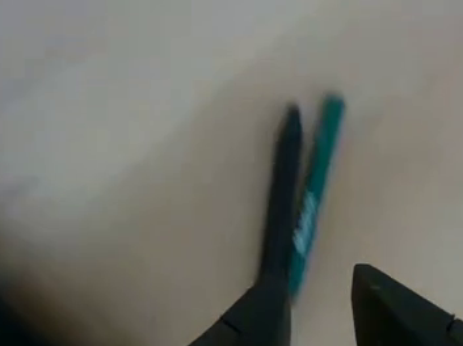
the green pen left or right of hand: Right
TCP to the green pen along tool axis: 71 mm
